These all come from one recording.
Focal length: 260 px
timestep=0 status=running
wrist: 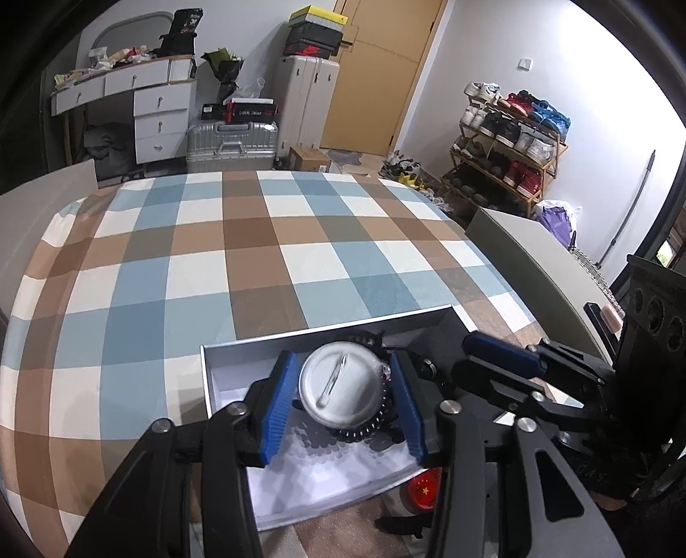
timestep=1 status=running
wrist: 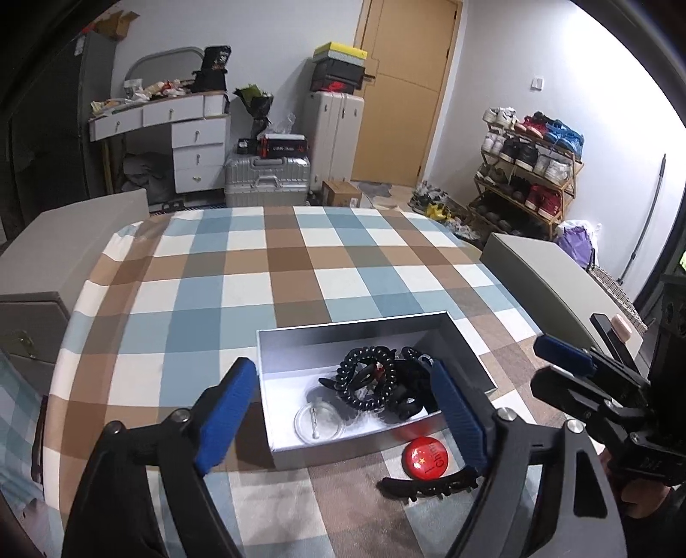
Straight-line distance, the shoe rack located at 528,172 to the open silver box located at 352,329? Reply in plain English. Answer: Between the shoe rack located at 528,172 and the open silver box located at 352,329, the distance is 1.509 m.
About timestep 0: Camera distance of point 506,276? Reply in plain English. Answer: In camera coordinates, point 506,276 has a depth of 0.418 m.
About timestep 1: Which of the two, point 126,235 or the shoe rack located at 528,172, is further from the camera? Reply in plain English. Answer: Of the two, point 126,235 and the shoe rack located at 528,172, the farther is the shoe rack located at 528,172.
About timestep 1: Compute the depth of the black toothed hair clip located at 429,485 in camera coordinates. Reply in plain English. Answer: The camera is separated from the black toothed hair clip located at 429,485 by 0.161 m.
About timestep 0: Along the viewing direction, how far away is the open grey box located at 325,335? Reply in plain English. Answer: The camera depth at the open grey box located at 325,335 is 0.155 m.
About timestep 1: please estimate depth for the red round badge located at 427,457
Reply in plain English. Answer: The camera depth at the red round badge located at 427,457 is 0.185 m.
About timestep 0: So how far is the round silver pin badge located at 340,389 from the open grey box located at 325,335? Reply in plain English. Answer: The distance separating the round silver pin badge located at 340,389 and the open grey box located at 325,335 is roughly 0.045 m.
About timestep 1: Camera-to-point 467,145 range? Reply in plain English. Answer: Point 467,145 lies at roughly 1.769 m from the camera.
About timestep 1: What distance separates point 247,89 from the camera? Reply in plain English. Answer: From the lens, point 247,89 is about 1.218 m away.
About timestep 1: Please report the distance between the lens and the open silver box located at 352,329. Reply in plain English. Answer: The z-distance from the camera to the open silver box located at 352,329 is 0.222 m.
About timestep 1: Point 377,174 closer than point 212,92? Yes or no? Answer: No
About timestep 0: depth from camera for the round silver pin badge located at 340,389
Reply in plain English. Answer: The distance from the camera to the round silver pin badge located at 340,389 is 0.116 m.
